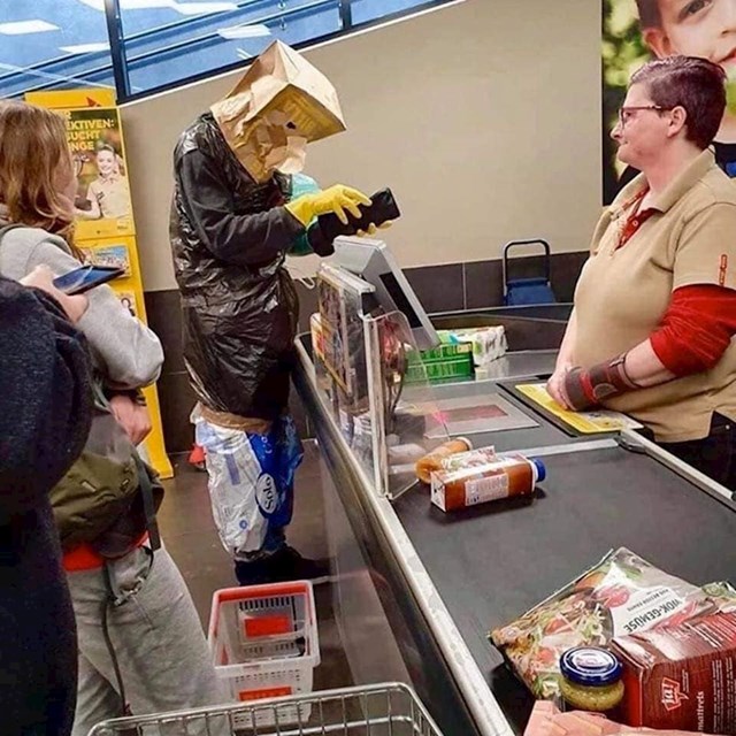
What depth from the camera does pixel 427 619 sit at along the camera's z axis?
1.04 metres

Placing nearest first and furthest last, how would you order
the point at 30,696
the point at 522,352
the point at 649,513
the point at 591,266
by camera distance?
the point at 30,696
the point at 649,513
the point at 591,266
the point at 522,352

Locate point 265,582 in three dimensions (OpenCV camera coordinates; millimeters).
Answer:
(-363, 757, 2891)

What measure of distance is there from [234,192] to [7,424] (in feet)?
5.92

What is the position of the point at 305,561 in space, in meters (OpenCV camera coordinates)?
(-0.24, 0.73, 3.09)

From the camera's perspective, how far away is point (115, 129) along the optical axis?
13.4ft

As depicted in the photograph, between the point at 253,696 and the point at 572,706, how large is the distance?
1.49m

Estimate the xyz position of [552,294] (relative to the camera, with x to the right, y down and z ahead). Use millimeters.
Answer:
(1029, -407, 4562)

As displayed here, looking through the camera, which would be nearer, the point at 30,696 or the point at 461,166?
the point at 30,696

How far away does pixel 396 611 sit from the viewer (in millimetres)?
1218

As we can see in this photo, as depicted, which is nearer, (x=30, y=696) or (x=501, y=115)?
(x=30, y=696)

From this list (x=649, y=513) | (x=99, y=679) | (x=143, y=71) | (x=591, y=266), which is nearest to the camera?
(x=649, y=513)

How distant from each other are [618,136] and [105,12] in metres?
3.36

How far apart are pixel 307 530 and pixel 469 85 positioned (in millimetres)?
2511

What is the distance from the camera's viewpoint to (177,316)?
14.6 ft

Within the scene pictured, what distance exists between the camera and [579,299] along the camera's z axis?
206 cm

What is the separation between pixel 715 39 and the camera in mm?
3658

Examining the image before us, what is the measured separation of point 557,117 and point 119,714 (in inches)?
150

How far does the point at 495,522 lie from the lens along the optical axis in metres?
1.31

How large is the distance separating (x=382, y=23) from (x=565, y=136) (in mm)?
1165

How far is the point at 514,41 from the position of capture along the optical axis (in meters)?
4.36

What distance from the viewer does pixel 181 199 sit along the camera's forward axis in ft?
8.52

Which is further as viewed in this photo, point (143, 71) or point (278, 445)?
point (143, 71)
